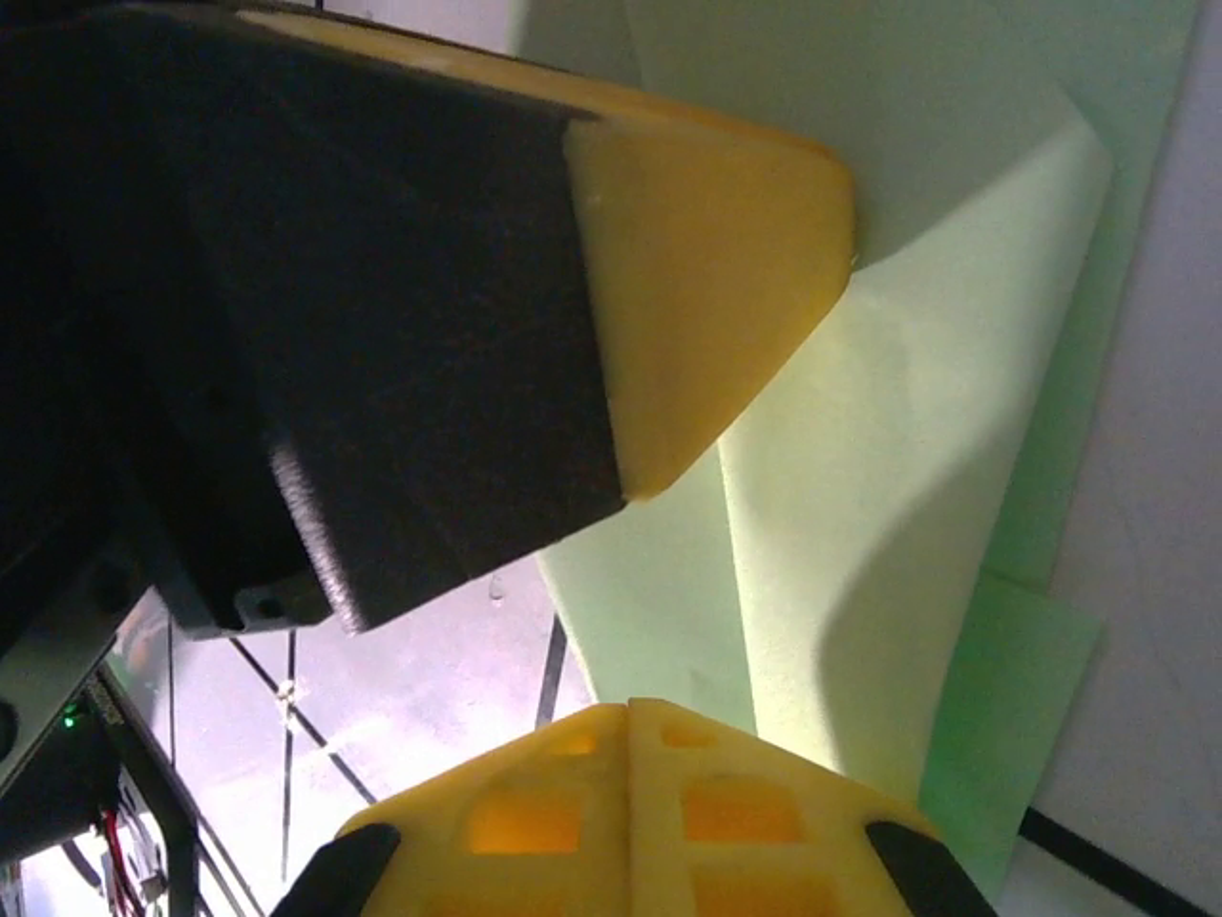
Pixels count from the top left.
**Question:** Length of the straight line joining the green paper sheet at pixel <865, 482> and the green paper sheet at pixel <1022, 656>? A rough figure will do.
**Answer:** 26 mm

